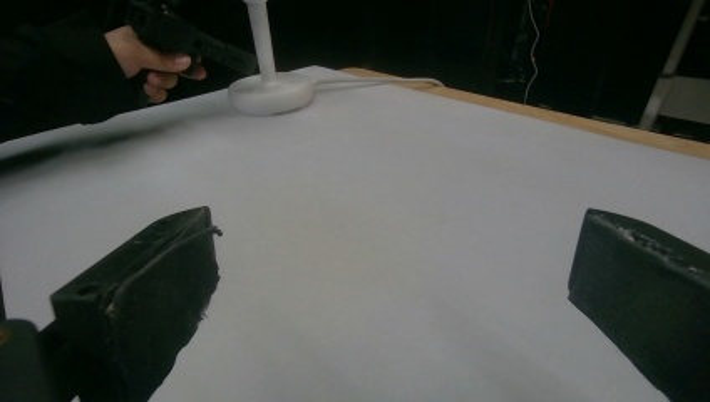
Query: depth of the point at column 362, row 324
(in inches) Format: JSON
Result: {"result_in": 7.9}
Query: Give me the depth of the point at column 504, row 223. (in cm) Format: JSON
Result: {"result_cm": 27.0}
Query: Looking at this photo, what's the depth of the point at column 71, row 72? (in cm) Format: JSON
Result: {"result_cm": 35.5}
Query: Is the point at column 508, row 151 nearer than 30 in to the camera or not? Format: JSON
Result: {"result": true}
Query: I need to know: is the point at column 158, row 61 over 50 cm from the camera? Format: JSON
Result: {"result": false}
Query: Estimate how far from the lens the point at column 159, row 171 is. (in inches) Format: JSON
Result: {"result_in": 14.3}
